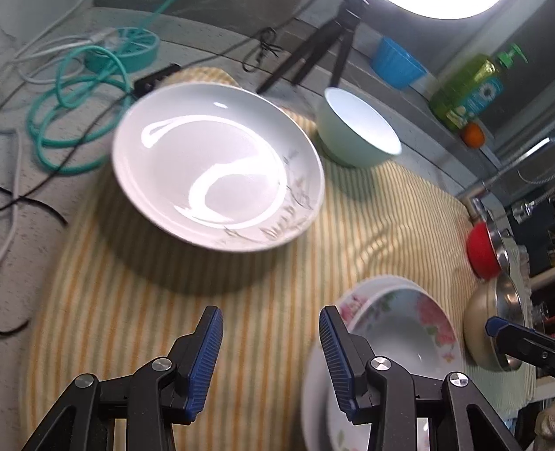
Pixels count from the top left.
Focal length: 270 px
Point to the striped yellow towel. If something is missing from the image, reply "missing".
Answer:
(171, 302)
